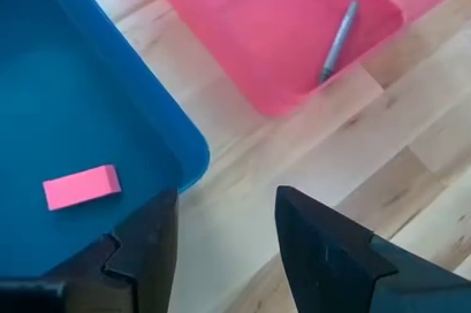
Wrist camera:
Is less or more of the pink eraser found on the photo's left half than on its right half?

more

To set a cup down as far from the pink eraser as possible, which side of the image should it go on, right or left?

right

